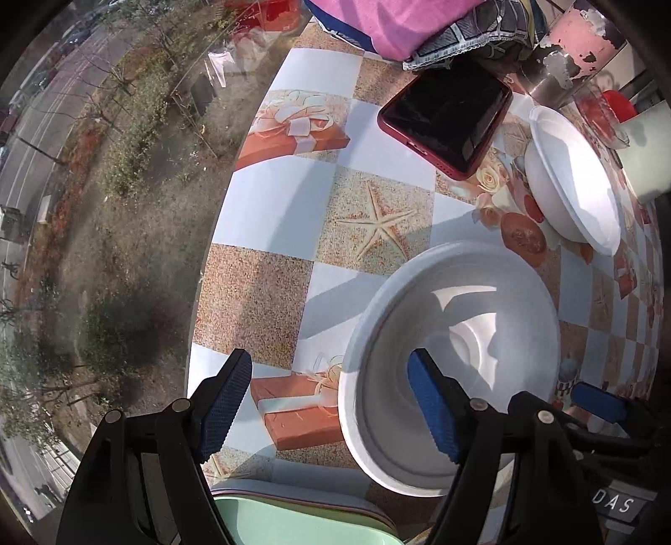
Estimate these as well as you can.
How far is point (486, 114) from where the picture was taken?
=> 15 centimetres.
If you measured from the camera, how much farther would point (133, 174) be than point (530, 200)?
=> 63 centimetres.
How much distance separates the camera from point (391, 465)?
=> 10 centimetres.
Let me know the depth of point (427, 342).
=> 14 centimetres.
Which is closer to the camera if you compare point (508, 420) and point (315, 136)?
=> Point (508, 420).
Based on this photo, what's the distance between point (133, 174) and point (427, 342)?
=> 121 centimetres.
